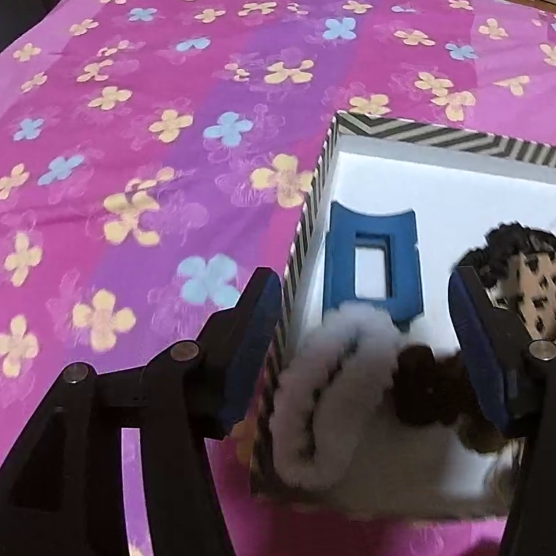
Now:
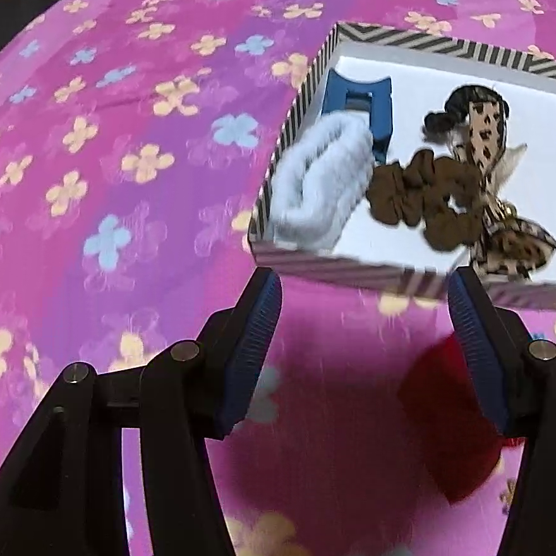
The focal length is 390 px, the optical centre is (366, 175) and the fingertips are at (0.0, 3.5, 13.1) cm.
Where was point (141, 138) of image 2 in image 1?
[92, 279]
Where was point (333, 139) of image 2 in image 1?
[348, 354]
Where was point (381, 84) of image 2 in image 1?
[402, 220]
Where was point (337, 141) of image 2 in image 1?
[353, 358]
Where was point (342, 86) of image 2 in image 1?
[351, 224]
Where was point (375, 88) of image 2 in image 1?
[394, 227]
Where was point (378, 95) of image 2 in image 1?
[398, 237]
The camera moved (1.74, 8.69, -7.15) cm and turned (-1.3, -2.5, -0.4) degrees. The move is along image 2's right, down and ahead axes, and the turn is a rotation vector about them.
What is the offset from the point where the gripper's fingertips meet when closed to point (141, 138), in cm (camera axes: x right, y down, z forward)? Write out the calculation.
Match in image 1: (92, 279)
Lens distortion: too large to triangulate
Depth ≈ 27.0 cm
Right of the camera ≈ -17.7 cm
Down from the camera ≈ -2.9 cm
From the fingertips = (right, down, depth) - fingertips = (-17.7, -2.9, 27.0) - (0.0, 3.5, 13.1) = (-17.7, -6.4, 13.9) cm
If I closed now, would that point be between the fingertips? no
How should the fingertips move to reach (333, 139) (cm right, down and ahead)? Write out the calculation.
Match in image 1: (348, 354)
Lens distortion: large, but it has little effect on this depth
With the camera's turn undone = (348, 354) rotated by (1.3, 2.5, 0.4) degrees = (364, 343)
Parallax in y = 343 - 139 = 204 px
Pixels from centre = 343 - 175 = 168 px
Depth = (focal length · move down - pixels from centre · move ahead) / parallax = (390 · 8.69 - 168 · (-7.15)) / 204 = (3389.1 - (-1201.2)) / 204 = 4590.3 / 204 = 22.5 cm
Right of the camera = (x - centre x) · depth / focal length = (333 - 366) · 22.5 / 390 = -1.9 cm
Down from the camera = (y - centre y) · depth / focal length = (139 - 175) · 22.5 / 390 = -2.1 cm
From the fingertips = (right, down, depth) - fingertips = (-1.9, -2.1, 22.5) - (0.0, 3.5, 13.1) = (-1.9, -5.6, 9.4) cm
If I closed now, would that point be between the fingertips? no
